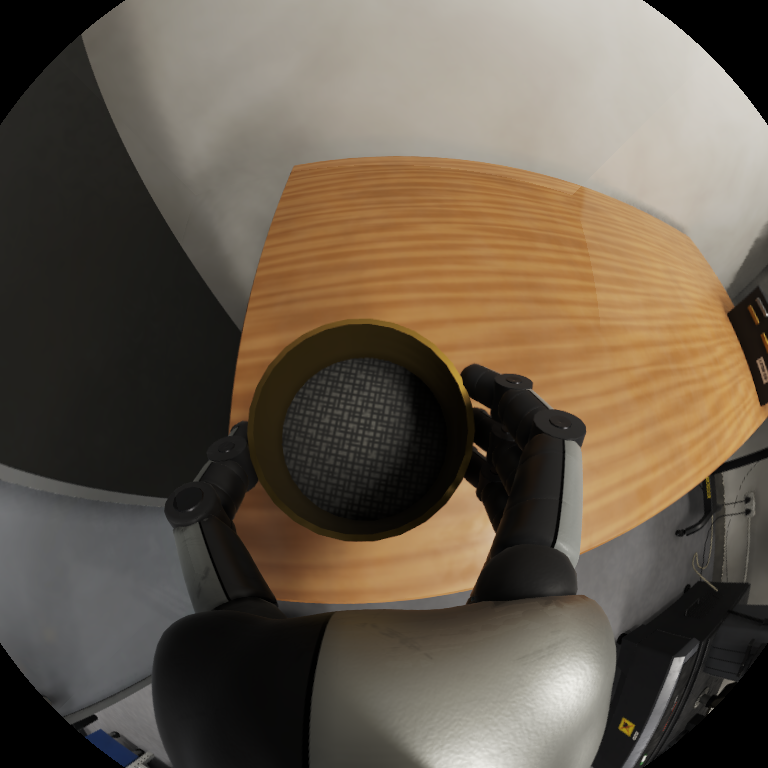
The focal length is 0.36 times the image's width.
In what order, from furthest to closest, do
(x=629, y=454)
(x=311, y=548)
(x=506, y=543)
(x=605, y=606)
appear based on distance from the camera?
(x=605, y=606) > (x=629, y=454) > (x=311, y=548) > (x=506, y=543)

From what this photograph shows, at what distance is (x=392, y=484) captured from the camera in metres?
0.14

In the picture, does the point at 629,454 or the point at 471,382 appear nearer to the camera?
the point at 471,382

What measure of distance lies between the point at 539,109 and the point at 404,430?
789mm

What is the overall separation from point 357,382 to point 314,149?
67.5cm

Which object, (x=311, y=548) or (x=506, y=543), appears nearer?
(x=506, y=543)

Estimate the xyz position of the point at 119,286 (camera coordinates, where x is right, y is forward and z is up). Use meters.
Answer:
(-0.382, 0.256, 0.141)

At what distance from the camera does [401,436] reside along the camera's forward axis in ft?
0.50

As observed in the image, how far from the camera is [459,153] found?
20.16 inches

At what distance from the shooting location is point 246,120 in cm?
38.1

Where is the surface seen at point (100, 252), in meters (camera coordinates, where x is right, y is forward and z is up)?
(-0.381, 0.204, 0.177)

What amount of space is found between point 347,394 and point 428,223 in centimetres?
32.4

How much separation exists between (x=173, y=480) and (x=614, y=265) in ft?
2.95

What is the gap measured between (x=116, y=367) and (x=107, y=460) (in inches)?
5.28

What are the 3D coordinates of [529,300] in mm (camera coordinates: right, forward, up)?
(181, 304, 104)

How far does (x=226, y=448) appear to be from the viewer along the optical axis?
103mm

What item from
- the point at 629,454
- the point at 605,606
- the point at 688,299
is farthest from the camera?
the point at 605,606

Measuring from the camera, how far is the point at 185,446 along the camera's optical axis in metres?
0.44

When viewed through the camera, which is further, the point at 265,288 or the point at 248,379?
the point at 265,288

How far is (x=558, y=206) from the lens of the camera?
1.357ft

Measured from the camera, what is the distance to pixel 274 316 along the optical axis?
29.2cm

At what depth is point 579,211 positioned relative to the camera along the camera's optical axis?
41.7cm

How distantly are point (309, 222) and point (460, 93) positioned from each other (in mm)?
485
